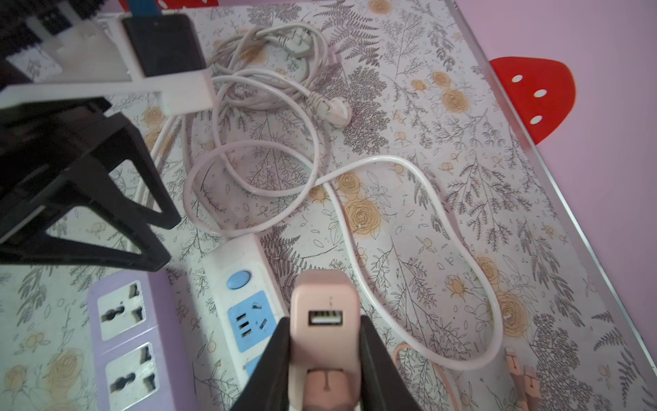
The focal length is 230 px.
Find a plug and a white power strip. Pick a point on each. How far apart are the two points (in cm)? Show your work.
Plug: at (334, 110), depth ≈ 27.7 cm
White power strip: at (245, 293), depth ≈ 20.2 cm
Difference across the image ≈ 19.5 cm
Depth difference = 27.7 - 20.2 = 7.5 cm
Distance = √(difference across the image² + depth difference²) = √(19.5² + 7.5²) = 20.9 cm
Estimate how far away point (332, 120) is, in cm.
28.2
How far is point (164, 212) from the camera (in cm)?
19.5
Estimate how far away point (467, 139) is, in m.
0.309
